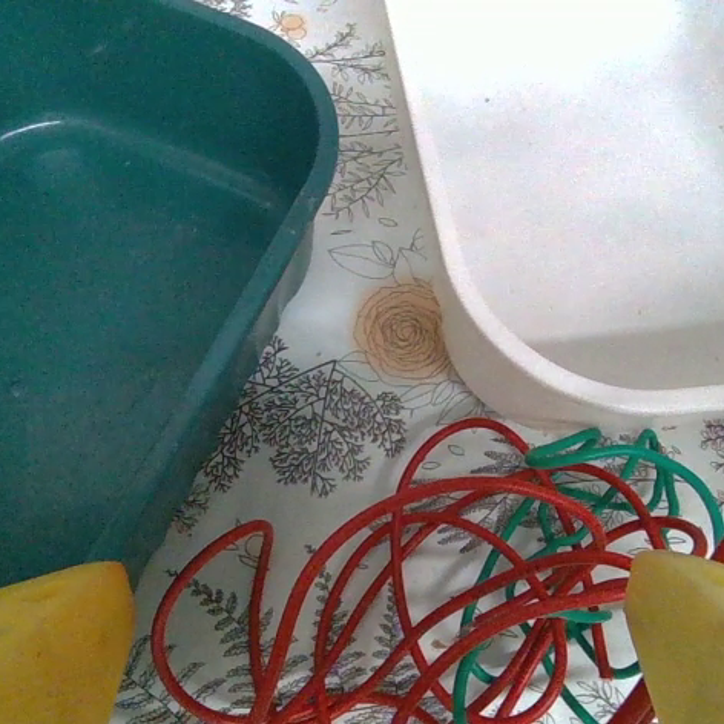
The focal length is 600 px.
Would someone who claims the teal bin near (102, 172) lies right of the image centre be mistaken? yes
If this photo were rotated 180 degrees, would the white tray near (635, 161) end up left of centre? yes
